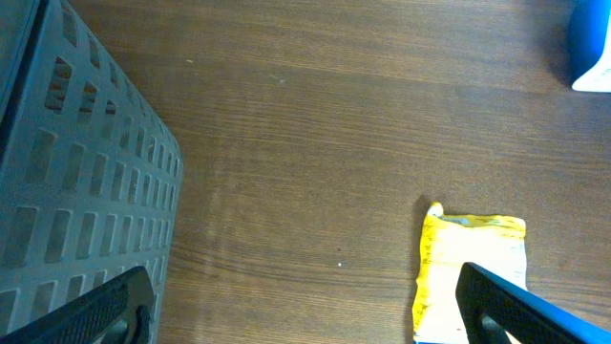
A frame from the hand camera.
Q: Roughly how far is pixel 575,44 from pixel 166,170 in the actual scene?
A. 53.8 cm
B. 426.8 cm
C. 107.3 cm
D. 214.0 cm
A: A
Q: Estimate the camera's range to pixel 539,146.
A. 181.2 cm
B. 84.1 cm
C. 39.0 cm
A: C
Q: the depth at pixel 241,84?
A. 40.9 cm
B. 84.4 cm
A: A
